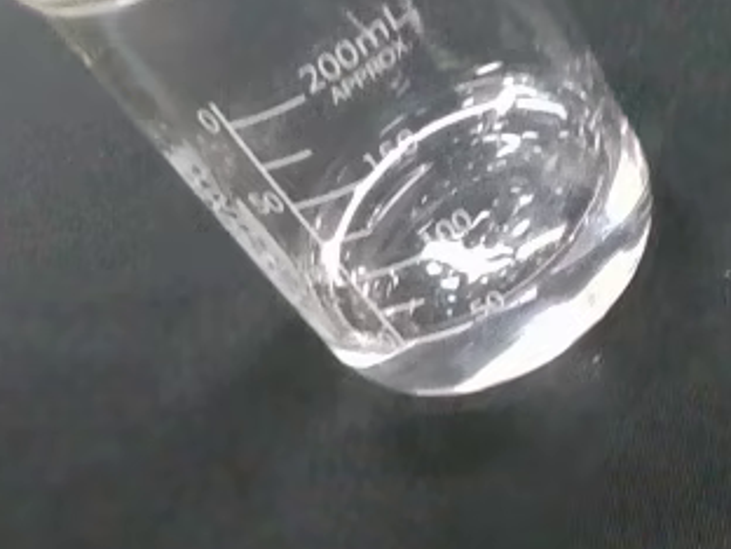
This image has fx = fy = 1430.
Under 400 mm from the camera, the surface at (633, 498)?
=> Yes
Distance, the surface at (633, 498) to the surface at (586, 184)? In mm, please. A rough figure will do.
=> Roughly 50 mm in a straight line.
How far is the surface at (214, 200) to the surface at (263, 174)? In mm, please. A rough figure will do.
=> I get 14 mm.
